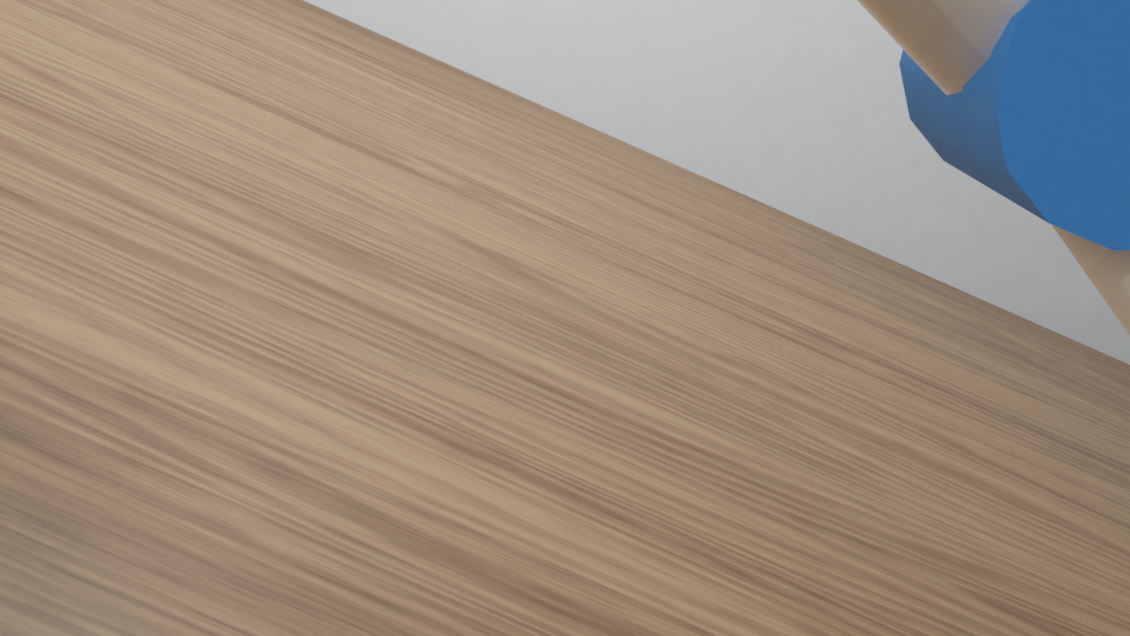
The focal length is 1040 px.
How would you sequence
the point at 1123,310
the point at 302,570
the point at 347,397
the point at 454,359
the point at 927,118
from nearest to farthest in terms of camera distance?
the point at 1123,310 < the point at 927,118 < the point at 302,570 < the point at 347,397 < the point at 454,359

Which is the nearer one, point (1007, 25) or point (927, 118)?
point (1007, 25)

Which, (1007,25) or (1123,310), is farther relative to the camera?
(1123,310)

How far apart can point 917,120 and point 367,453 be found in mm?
420

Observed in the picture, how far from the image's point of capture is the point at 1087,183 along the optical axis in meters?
0.202

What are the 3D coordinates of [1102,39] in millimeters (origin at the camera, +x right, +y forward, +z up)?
(100, 194, 52)

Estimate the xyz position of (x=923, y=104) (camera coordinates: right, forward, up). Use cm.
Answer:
(8.6, 25.0, 5.1)

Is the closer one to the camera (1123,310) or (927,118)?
(1123,310)

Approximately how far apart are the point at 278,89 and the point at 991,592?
100.0cm

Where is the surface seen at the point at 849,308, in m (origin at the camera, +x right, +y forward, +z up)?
(0.410, 1.506, 0.013)

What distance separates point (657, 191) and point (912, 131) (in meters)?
0.608

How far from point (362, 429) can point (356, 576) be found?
0.469ft

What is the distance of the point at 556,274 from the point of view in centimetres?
108.0

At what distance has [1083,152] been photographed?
20.0 centimetres

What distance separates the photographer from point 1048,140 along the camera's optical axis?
200mm

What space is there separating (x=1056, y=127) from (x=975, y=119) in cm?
1.8

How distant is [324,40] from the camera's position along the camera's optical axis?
5.823 ft

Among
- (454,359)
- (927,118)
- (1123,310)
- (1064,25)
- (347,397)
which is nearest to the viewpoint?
(1064,25)

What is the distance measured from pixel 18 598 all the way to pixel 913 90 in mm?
369

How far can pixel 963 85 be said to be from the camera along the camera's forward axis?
0.706 feet

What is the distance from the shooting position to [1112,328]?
207.9 cm

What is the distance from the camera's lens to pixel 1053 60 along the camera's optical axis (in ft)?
0.640

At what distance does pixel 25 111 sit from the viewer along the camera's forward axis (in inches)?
34.98
